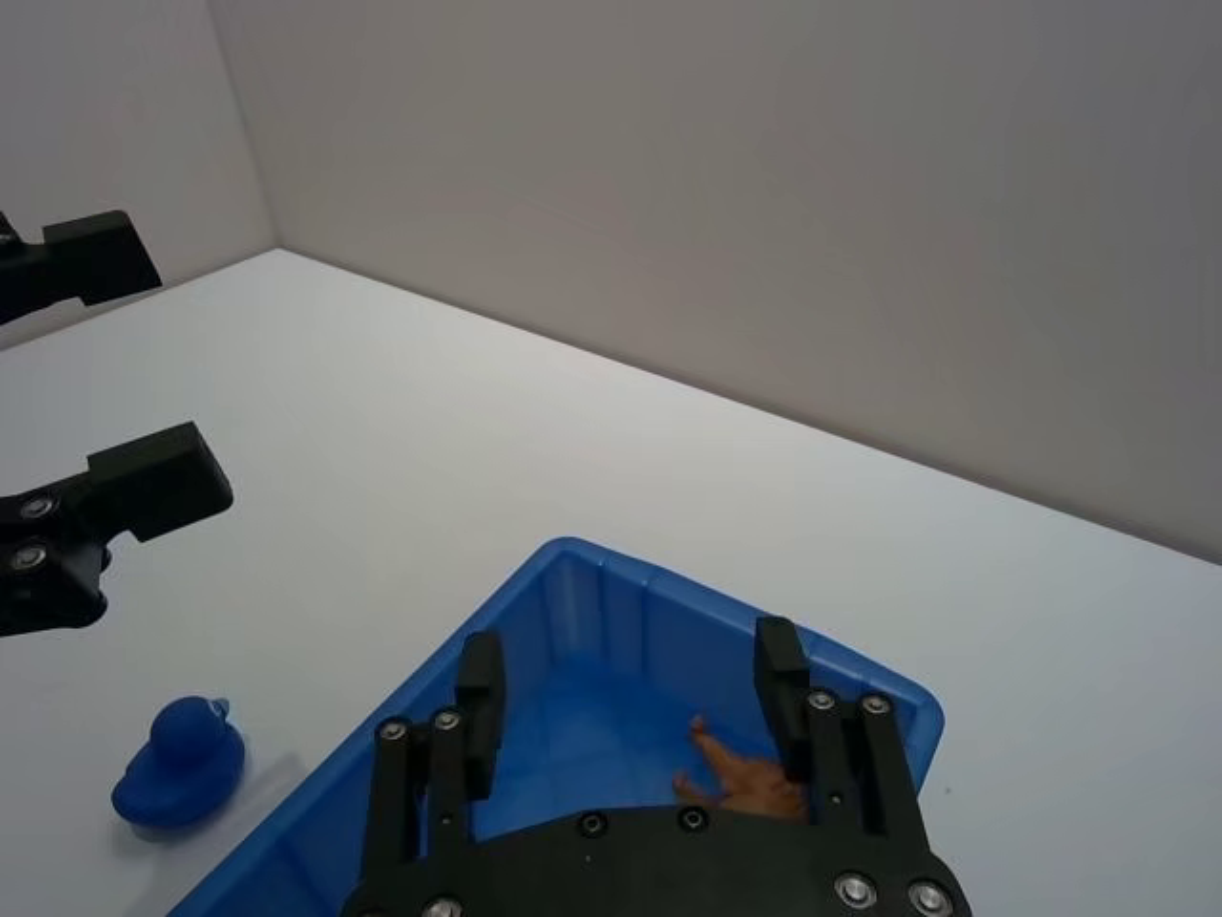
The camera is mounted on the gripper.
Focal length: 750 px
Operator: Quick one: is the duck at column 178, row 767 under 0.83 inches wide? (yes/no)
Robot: No.
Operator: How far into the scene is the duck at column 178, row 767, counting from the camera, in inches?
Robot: 12.3 inches.
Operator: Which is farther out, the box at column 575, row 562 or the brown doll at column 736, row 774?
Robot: The box.
